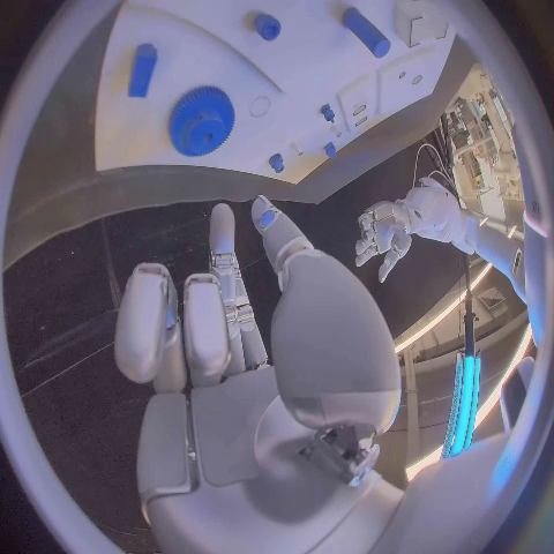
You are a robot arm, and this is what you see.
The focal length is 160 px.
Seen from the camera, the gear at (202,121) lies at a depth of 94 mm.
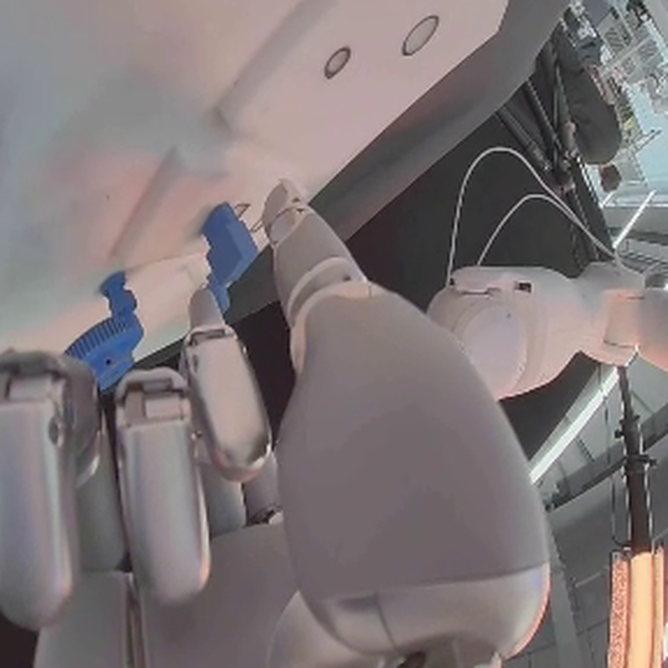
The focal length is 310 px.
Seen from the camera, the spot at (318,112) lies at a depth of 135 mm.
